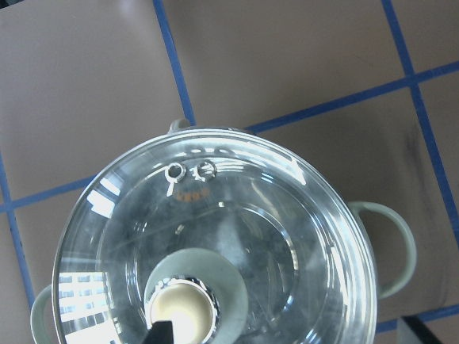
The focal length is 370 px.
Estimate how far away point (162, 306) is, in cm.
20.7
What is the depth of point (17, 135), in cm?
44.5
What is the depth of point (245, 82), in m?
0.410
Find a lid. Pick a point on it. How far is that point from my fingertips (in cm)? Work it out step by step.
Where the fingertips would meet: at (283, 325), depth ≈ 16.0 cm
Lid: at (178, 227), depth ≈ 33.7 cm
Ahead = object depth - fingertip depth = 33.7 - 16.0 = 17.7 cm
Right of the fingertips ≈ -8.4 cm
Down from the fingertips ≈ -2.3 cm
Straight-line distance = √(ahead² + right² + down²) = √(17.7² + (-8.4)² + (-2.3)²) = 19.7 cm
